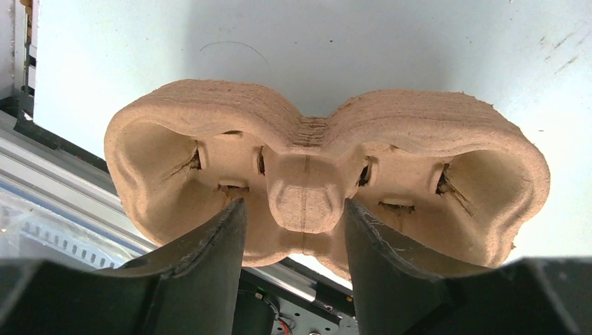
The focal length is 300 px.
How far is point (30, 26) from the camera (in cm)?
25.7
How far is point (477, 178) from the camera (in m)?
0.141
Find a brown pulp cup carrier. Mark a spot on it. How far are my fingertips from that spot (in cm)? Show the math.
Where the fingertips would meet: pixel (294, 204), depth: about 14.9 cm
Brown pulp cup carrier: pixel (451, 195), depth: about 15.6 cm
Ahead = object depth - fingertip depth = 15.6 - 14.9 = 0.7 cm
Right of the fingertips: about 8.2 cm
Down from the fingertips: about -0.4 cm
Distance = sqrt(ahead^2 + right^2 + down^2) = sqrt(0.7^2 + 8.2^2 + (-0.4)^2) = 8.2 cm
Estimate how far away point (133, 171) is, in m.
0.145
